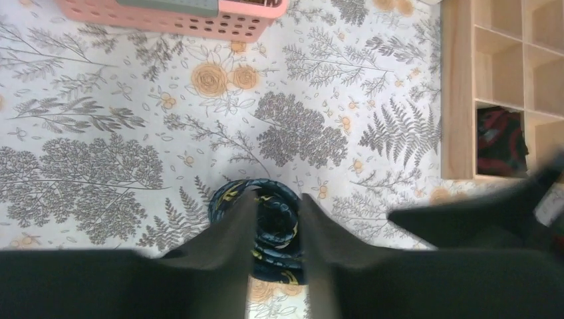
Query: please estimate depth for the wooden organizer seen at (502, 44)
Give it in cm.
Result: 45.5cm.
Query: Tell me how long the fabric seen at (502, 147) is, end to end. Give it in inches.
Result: 3.8in.
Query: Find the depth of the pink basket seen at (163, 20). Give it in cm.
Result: 27.8cm.
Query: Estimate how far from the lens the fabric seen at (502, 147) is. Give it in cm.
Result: 38.5cm.
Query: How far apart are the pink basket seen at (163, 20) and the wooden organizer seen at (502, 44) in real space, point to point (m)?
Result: 0.506m.
